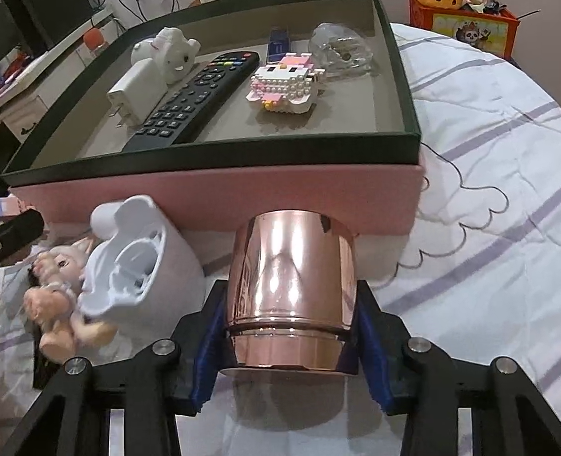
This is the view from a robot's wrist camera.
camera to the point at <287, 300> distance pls approx. 9.3 cm
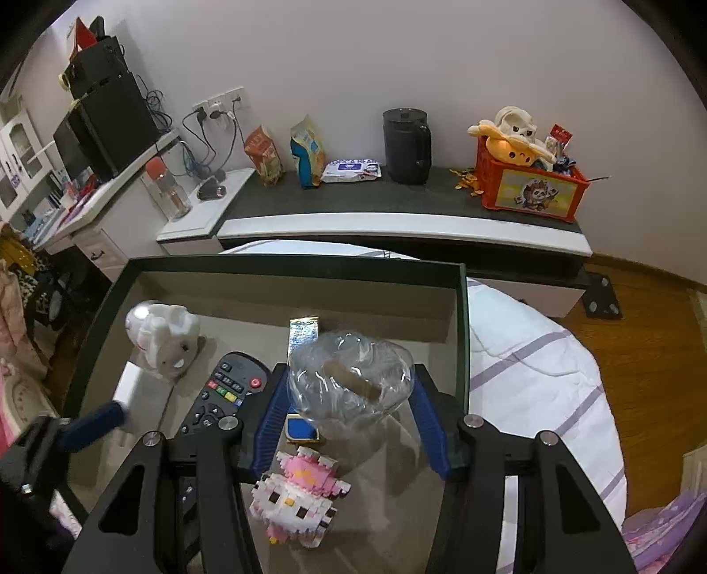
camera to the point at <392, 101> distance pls approx. 67.7 cm
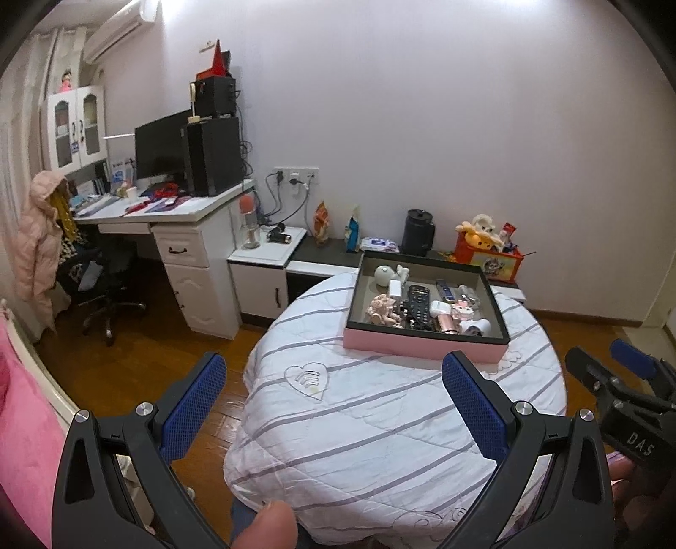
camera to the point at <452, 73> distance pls approx. 85.1 cm
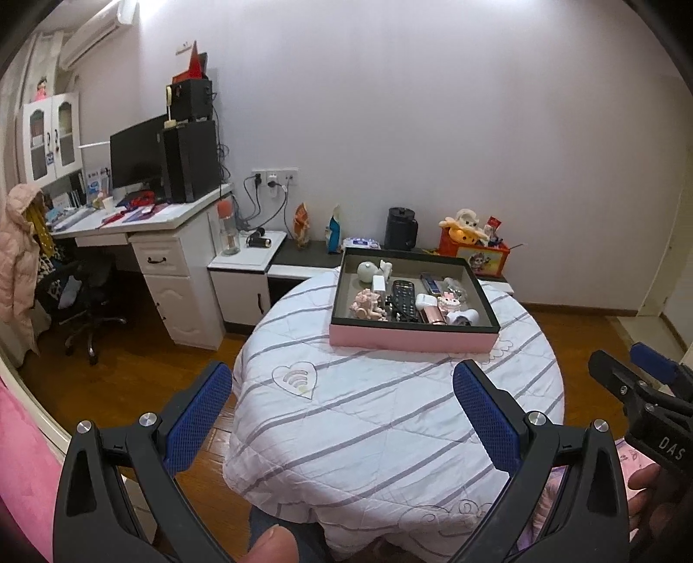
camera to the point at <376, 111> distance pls approx. 106.0 cm
